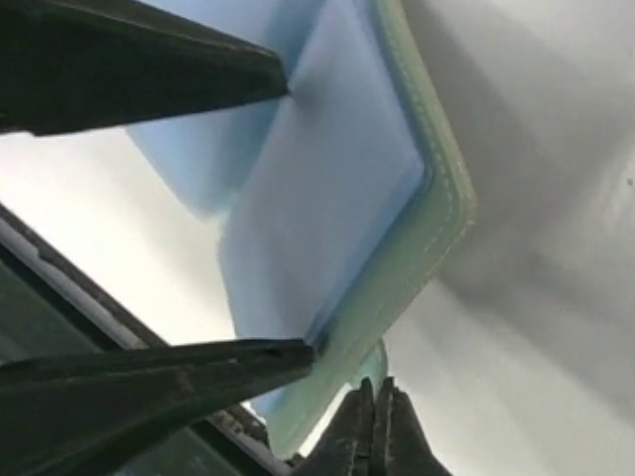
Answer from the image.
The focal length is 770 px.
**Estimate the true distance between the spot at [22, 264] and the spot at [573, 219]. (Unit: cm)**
That's roughly 27.7 cm.

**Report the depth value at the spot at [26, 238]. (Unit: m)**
It's roughly 0.343 m from the lens.

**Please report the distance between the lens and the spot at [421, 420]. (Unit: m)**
Depth: 0.213 m.

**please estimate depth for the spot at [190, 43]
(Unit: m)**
Approximately 0.161 m.

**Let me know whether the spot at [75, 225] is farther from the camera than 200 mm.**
Yes

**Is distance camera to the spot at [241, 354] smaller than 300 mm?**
Yes

